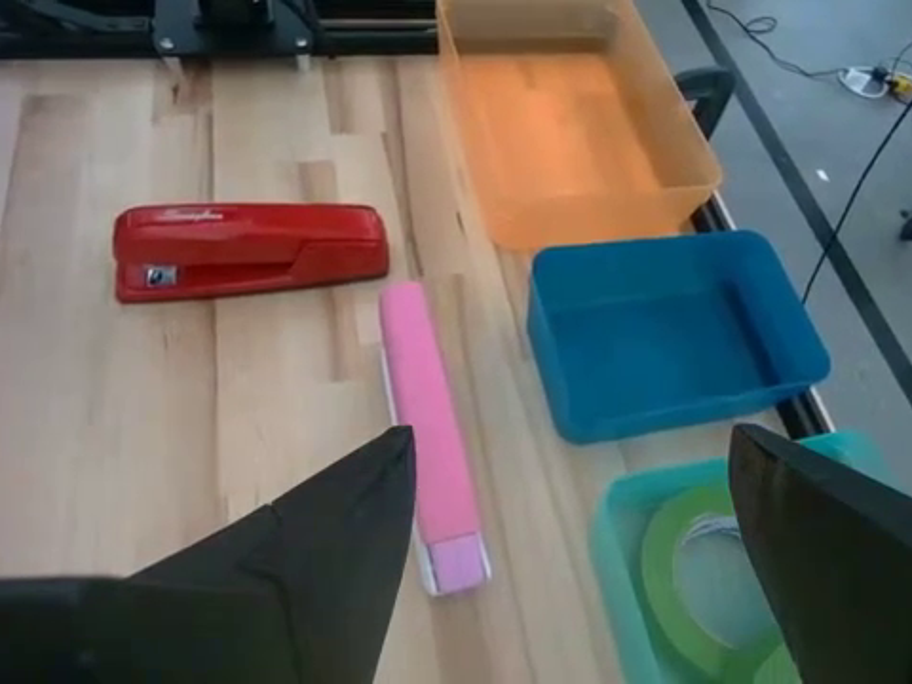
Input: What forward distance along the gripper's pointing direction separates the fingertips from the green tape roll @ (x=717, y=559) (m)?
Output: 0.225
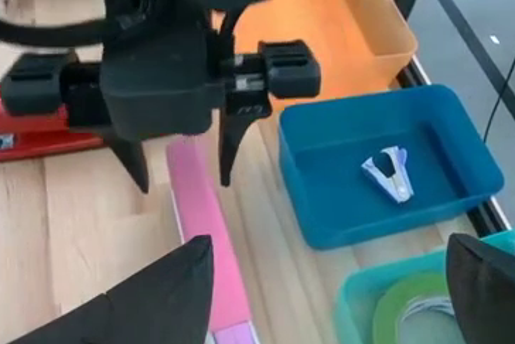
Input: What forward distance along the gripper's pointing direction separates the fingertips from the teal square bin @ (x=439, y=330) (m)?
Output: 0.229
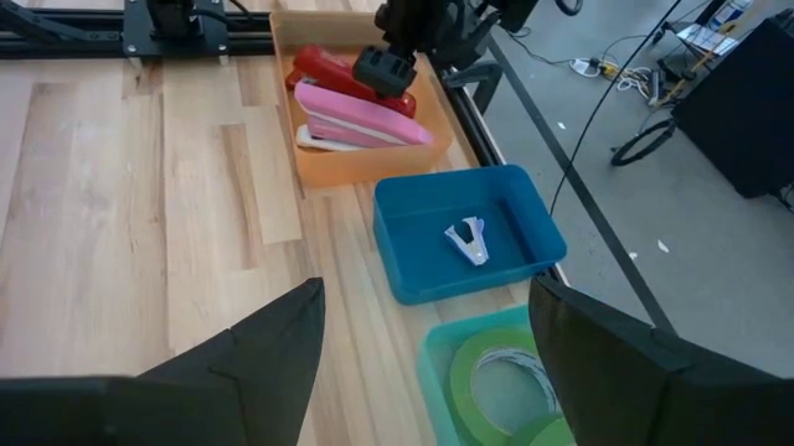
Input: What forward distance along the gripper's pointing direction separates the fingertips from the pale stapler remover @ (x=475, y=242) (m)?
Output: 0.331
